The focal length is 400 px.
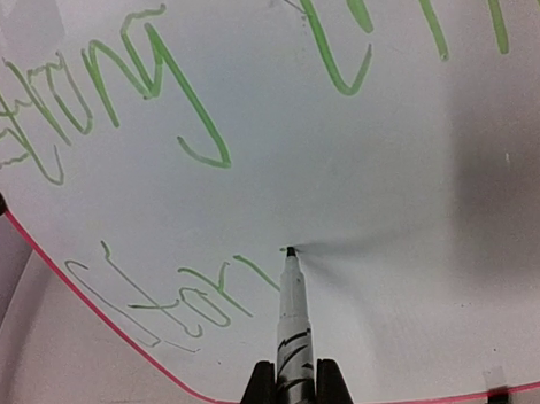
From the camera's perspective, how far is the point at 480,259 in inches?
5.17

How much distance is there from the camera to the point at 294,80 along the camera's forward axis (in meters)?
0.10

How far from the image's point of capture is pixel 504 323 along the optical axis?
0.500ft

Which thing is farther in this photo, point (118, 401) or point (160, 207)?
point (118, 401)

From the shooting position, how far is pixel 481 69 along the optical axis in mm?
89

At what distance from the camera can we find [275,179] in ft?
0.42

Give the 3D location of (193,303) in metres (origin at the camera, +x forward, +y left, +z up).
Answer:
(0.192, 0.038, -0.051)

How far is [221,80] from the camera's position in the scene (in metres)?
0.11

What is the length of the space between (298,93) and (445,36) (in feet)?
0.14

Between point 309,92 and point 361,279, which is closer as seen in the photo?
point 309,92

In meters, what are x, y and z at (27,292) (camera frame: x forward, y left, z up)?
(0.541, 0.387, -0.147)

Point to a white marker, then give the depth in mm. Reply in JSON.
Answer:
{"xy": [293, 329], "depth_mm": 107}

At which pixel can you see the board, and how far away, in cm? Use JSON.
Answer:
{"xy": [422, 197], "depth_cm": 12.0}

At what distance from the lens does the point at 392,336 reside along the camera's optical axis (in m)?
0.17

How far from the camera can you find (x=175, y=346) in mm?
231

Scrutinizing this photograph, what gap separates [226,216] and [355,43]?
0.259 ft

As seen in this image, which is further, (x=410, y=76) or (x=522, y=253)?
(x=522, y=253)

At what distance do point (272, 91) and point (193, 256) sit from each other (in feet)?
0.28

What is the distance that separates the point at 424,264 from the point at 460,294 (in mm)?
25
